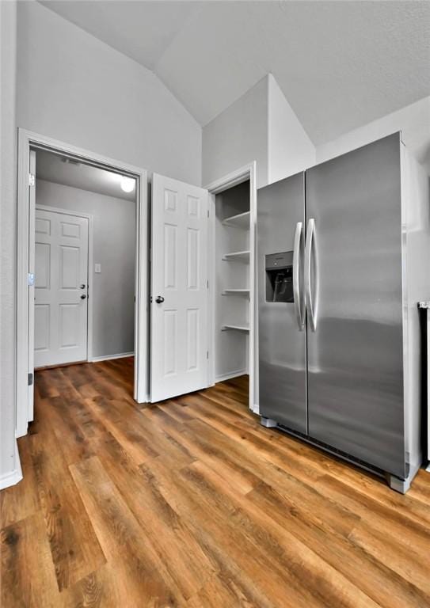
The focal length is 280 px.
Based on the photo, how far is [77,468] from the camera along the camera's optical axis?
62.2 inches

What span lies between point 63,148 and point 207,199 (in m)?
1.33

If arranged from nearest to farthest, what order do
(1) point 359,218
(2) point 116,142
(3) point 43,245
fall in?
(1) point 359,218, (2) point 116,142, (3) point 43,245

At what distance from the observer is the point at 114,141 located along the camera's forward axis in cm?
241

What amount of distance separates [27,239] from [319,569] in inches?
96.8

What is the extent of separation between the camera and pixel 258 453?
5.70ft

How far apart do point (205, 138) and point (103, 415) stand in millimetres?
2881

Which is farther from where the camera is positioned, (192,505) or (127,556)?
(192,505)

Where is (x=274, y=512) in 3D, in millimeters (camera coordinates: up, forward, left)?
(-944, 1261, -269)

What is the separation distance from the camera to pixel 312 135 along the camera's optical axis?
2.51 meters

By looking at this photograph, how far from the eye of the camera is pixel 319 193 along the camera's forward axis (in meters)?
1.69

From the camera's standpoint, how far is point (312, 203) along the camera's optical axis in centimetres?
173

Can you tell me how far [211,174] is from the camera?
289cm

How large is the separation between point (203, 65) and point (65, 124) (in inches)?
50.9

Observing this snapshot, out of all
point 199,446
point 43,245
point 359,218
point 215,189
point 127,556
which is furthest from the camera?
point 43,245

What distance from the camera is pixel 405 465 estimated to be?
1.36 metres

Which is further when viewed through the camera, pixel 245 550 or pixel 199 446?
pixel 199 446

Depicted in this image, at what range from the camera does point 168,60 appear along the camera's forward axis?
8.22 ft

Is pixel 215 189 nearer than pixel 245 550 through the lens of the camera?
No

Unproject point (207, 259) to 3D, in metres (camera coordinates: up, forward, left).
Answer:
(0.47, 2.94, 0.08)

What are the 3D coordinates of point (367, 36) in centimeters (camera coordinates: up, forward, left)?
(171, 178, -97)

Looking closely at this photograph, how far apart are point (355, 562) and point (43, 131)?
303 cm

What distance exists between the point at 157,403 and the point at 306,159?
2609 millimetres
